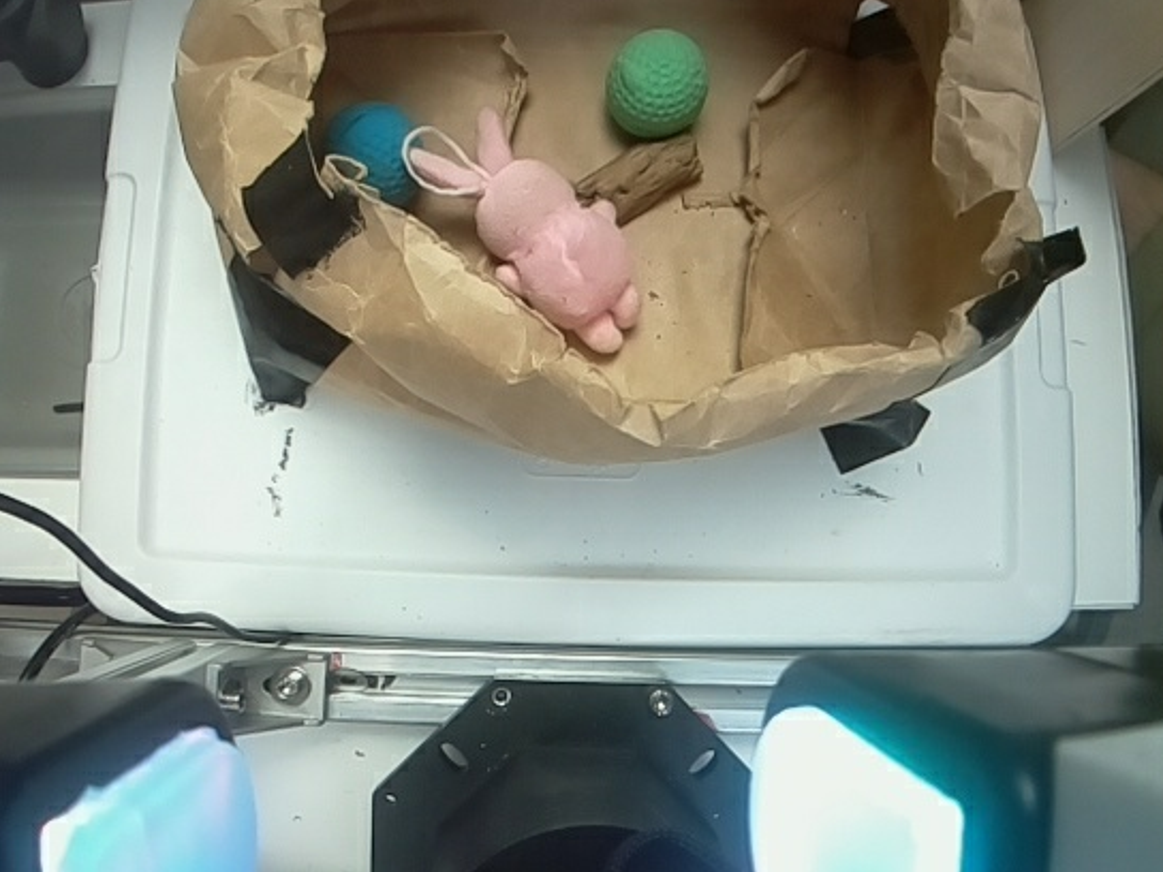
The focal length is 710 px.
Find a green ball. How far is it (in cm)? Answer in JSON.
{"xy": [655, 80], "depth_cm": 26.1}
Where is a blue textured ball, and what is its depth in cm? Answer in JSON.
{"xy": [370, 131], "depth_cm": 26.1}
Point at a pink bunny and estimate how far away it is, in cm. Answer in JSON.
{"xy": [565, 251], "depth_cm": 25.4}
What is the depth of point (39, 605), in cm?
31.0
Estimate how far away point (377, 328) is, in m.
0.179
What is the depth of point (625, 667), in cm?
28.1
